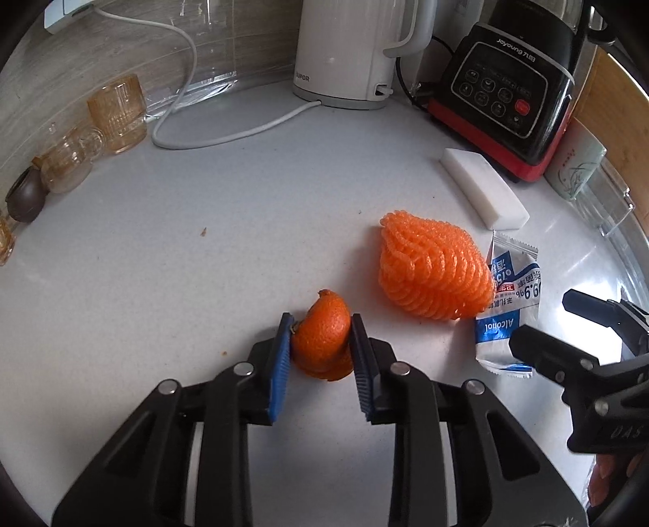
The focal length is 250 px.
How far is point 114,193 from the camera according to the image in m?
0.177

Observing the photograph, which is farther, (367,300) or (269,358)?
(367,300)

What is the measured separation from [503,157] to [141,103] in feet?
1.501

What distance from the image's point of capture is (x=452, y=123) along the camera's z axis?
0.265 m

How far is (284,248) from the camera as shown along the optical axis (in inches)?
6.21

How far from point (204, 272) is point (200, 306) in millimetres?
23

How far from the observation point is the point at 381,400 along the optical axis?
67 millimetres

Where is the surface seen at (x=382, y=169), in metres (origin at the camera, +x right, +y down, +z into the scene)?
(0.057, -0.087, 0.214)

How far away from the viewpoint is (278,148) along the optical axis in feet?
0.717

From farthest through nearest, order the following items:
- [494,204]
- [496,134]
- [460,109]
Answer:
[460,109] → [496,134] → [494,204]

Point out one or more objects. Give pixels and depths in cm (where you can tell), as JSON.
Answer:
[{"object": "pale grey kitchen counter", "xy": [252, 227], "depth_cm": 16.5}, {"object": "white cord", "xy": [227, 138]}, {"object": "white electric kettle", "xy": [349, 53], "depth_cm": 22.1}, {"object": "crumpled orange foam fruit net", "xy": [432, 270]}]

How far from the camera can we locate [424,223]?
0.135 meters

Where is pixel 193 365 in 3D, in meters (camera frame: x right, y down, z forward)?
(-0.067, 0.054, 0.113)

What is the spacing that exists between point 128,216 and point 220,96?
25.8 cm

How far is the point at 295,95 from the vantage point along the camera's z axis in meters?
0.305

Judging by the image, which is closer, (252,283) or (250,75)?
(252,283)

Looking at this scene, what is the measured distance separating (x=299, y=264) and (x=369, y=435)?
0.349 ft

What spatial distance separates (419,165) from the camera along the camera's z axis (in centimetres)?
22.6
